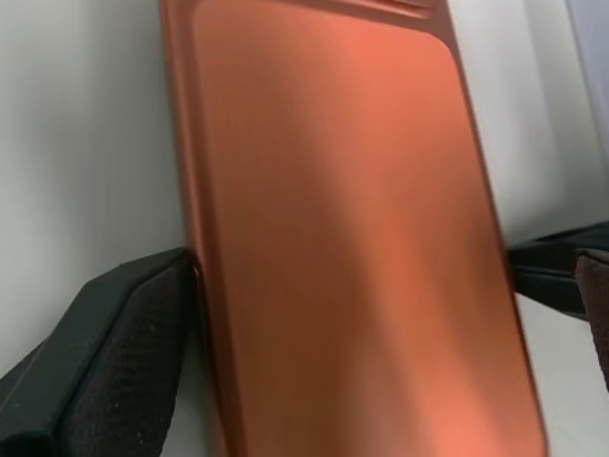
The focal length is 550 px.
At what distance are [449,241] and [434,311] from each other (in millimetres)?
16

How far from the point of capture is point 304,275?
0.315 feet

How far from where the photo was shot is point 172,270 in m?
0.09

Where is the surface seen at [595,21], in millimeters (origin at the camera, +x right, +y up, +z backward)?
(100, 72, -181)

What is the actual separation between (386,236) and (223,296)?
3.7cm

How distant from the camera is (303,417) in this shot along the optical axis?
9.0 cm

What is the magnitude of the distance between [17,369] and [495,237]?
97 mm

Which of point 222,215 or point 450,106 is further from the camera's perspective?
point 450,106

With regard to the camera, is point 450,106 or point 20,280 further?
point 450,106

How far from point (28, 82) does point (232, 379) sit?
6.2cm

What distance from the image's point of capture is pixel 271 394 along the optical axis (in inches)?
3.49

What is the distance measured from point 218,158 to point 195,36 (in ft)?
0.07

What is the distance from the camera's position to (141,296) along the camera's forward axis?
7.5 cm

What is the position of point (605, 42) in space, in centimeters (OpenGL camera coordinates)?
(10.2, 6.4, -17.9)

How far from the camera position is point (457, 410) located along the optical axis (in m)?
0.11

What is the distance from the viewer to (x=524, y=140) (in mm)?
161

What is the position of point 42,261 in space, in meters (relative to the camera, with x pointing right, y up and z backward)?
(-0.043, -0.005, -0.092)

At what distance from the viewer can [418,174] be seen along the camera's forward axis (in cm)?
11.7

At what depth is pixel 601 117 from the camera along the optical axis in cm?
18.1

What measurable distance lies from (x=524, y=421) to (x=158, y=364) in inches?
3.18
